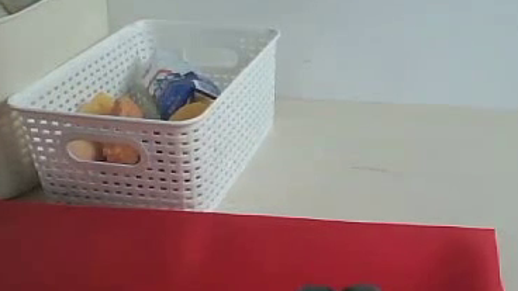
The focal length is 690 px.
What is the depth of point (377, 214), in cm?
52.4
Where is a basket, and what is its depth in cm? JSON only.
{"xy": [193, 158], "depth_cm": 48.2}
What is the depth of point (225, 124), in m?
0.52
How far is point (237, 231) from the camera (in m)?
0.48
